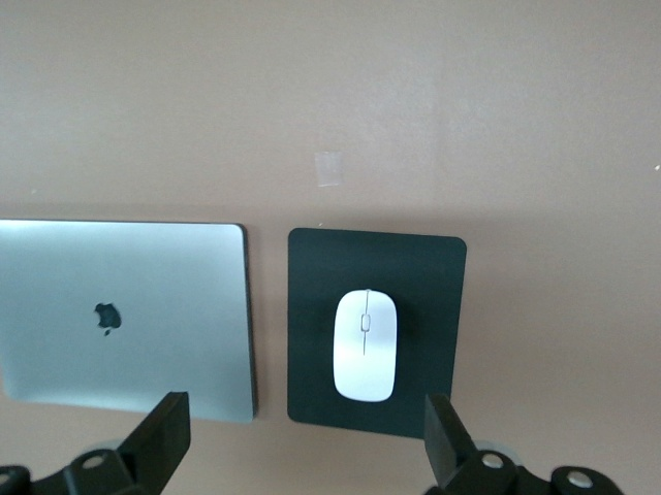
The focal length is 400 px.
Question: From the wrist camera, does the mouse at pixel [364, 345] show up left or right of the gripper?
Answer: For the mouse at pixel [364, 345], it's right.

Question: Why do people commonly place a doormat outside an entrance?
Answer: People commonly place a doormat outside an entrance so that dirt and moisture can be wiped from shoes before entering.

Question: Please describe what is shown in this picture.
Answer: The picture shows a closed silver laptop beside a white mouse on a dark mouse pad, resting on a plain beige surface, with two black gripper fingers visible at the bottom edge.

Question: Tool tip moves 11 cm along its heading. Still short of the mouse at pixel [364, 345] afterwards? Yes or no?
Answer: yes

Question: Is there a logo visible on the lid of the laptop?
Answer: Yes, a dark logo is visible on the lid of the laptop.

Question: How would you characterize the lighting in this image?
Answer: Soft and somewhat dim

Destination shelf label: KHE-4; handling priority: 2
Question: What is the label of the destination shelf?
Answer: The destination shelf label is KHE-4.

